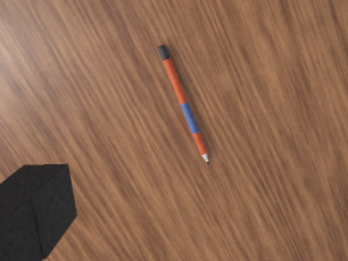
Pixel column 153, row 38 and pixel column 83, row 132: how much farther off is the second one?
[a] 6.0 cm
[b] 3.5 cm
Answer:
a
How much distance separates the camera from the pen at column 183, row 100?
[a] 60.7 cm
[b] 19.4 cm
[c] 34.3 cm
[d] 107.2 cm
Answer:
c
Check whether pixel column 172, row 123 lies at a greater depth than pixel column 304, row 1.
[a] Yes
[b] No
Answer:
a
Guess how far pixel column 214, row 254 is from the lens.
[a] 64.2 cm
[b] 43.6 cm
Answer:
b
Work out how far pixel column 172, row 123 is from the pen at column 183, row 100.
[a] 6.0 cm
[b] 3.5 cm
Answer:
b
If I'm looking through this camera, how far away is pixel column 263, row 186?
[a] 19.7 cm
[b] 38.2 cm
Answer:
b
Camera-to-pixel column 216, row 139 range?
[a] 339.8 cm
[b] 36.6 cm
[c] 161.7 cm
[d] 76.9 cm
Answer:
b
